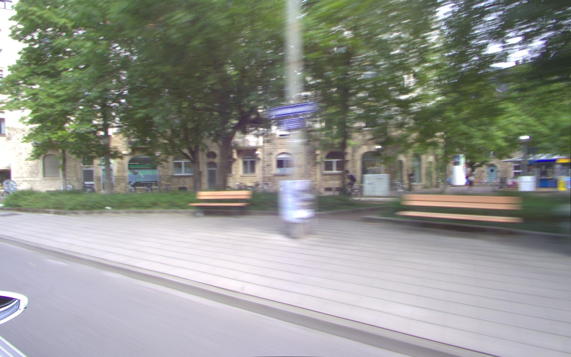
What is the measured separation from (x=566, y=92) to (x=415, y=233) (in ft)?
16.4

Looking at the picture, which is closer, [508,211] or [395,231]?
[508,211]

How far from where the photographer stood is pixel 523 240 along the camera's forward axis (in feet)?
19.0

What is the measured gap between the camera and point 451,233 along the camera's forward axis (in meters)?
6.58

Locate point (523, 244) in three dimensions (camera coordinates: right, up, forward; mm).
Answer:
(4515, -1108, 5551)

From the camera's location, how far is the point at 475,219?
19.0ft

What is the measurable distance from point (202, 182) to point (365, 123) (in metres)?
22.6

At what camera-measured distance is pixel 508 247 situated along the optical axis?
5.35 m

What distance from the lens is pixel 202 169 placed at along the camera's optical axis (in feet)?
96.5

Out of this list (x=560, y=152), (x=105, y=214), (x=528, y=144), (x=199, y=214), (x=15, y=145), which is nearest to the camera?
(x=199, y=214)

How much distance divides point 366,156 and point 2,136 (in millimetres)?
33635

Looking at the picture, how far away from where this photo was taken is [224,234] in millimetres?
7074

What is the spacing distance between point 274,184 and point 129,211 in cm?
1834

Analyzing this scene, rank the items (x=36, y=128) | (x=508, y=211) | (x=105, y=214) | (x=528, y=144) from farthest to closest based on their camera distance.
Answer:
(x=36, y=128), (x=528, y=144), (x=105, y=214), (x=508, y=211)

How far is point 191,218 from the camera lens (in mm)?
9675

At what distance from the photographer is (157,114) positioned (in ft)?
34.1

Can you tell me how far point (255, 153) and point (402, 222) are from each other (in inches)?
912

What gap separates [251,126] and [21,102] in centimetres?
970

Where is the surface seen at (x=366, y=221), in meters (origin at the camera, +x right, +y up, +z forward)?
(2.23, -1.00, 8.03)

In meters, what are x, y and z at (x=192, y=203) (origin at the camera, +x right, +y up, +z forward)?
(-3.66, -0.71, 11.44)

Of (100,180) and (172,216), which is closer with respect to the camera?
(172,216)

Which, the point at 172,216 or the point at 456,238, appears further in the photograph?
the point at 172,216

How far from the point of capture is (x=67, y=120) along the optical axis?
15053 millimetres
